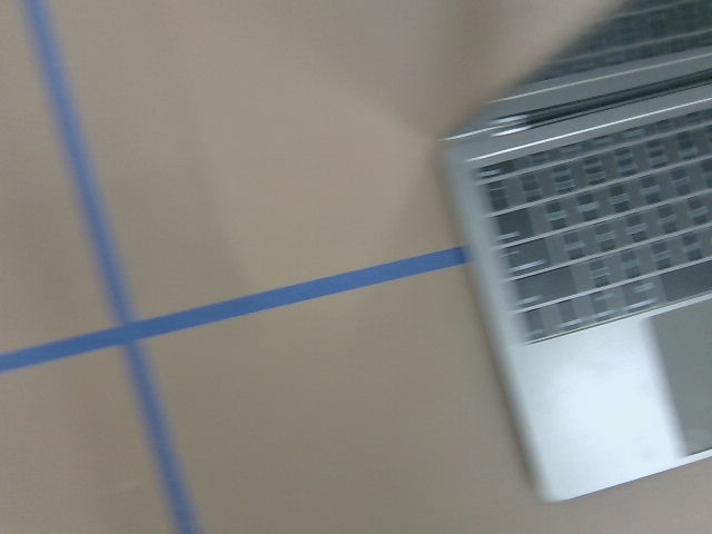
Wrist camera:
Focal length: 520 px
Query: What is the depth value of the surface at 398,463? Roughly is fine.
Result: 302 millimetres
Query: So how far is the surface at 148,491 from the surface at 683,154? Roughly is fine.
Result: 369 millimetres
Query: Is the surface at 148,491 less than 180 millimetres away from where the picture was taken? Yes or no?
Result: no
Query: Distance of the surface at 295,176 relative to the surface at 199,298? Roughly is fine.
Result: 89 millimetres
